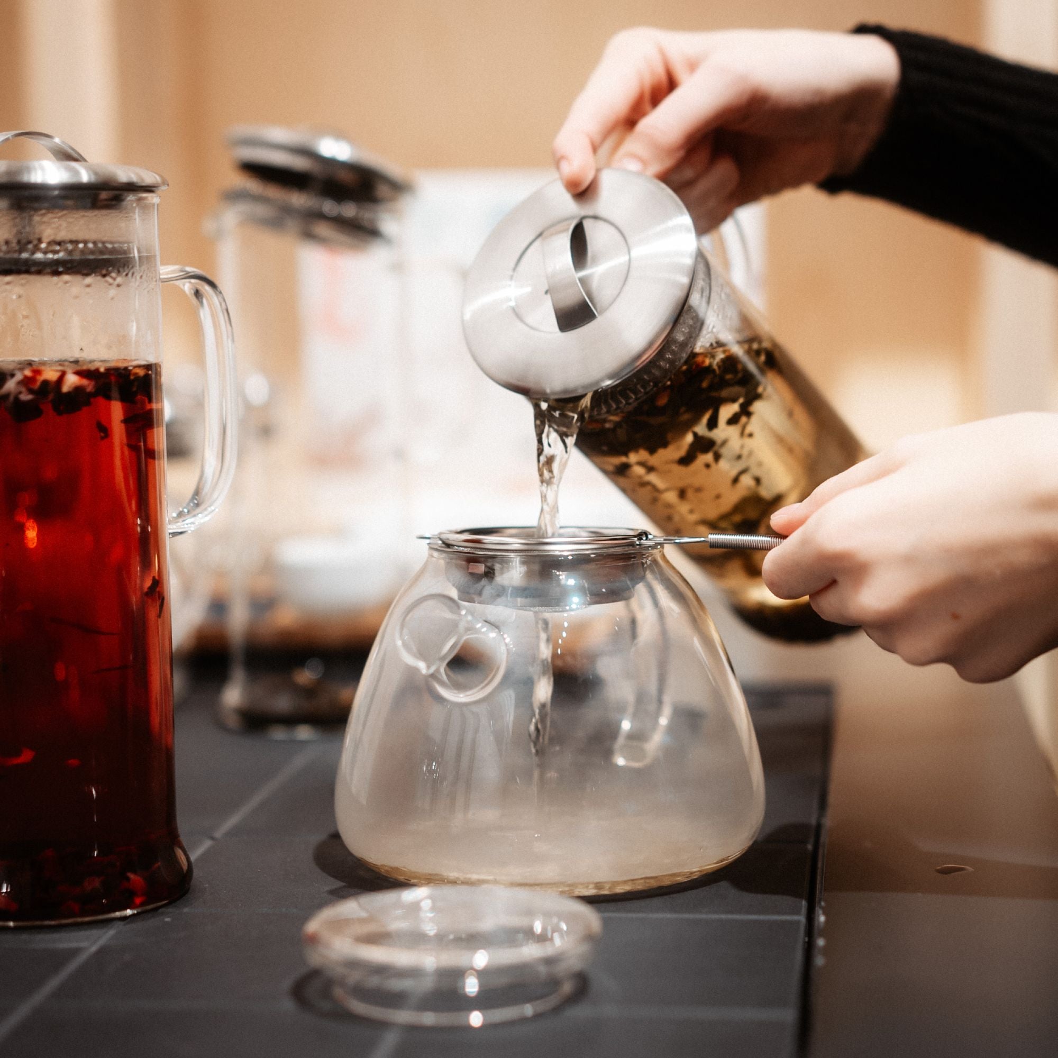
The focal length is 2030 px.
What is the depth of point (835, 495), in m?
0.77
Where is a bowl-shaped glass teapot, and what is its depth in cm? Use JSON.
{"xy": [548, 722], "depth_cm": 77.3}
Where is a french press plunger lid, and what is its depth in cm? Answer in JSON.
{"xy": [580, 285], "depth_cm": 79.9}
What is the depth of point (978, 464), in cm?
73.3
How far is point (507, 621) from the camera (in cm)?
79.0
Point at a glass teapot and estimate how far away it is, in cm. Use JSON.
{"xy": [657, 372], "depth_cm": 81.0}
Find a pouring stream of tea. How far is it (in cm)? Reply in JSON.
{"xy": [548, 523], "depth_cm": 82.4}
